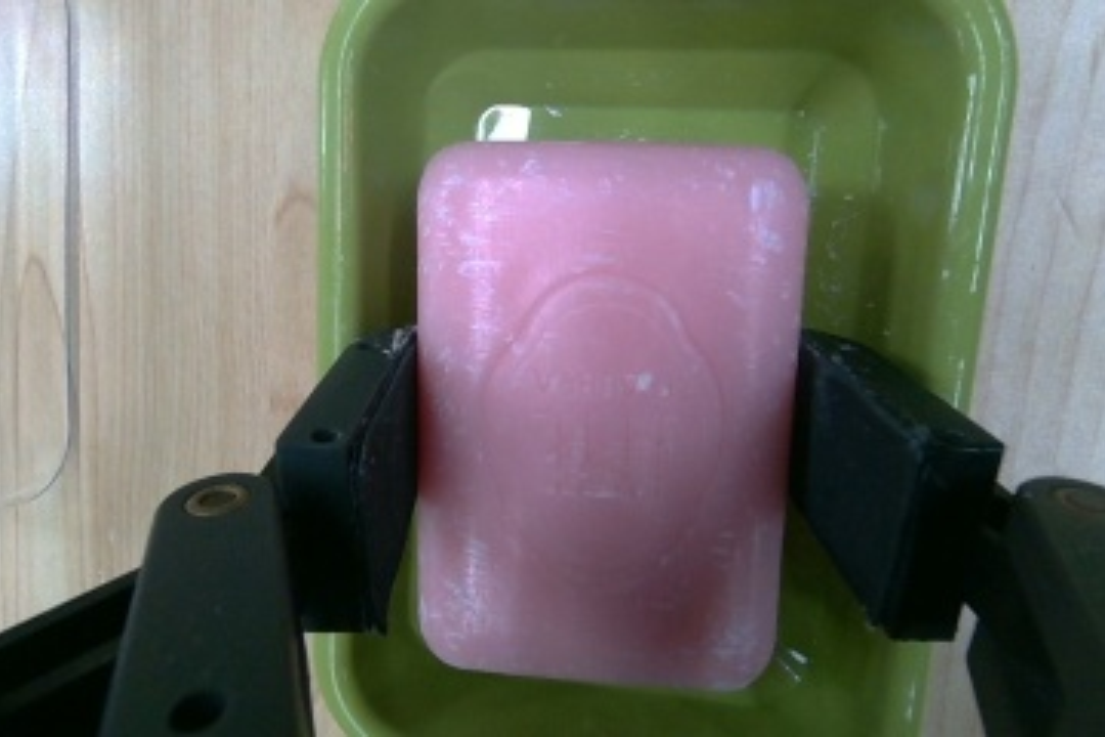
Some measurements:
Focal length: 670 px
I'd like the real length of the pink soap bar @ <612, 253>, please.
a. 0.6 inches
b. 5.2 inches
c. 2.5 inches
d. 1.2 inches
c. 2.5 inches

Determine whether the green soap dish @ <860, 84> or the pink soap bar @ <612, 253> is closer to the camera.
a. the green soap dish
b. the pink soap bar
b. the pink soap bar

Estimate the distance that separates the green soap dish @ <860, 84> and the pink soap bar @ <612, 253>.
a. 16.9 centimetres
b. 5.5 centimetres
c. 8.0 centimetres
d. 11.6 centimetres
b. 5.5 centimetres

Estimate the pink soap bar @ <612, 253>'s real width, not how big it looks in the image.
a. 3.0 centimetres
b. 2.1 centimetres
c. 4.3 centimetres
c. 4.3 centimetres

